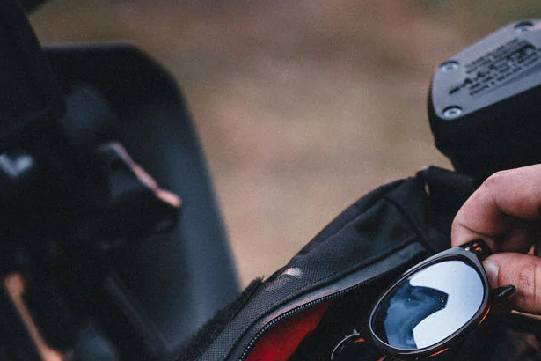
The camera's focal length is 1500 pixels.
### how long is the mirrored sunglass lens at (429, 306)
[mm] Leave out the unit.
49

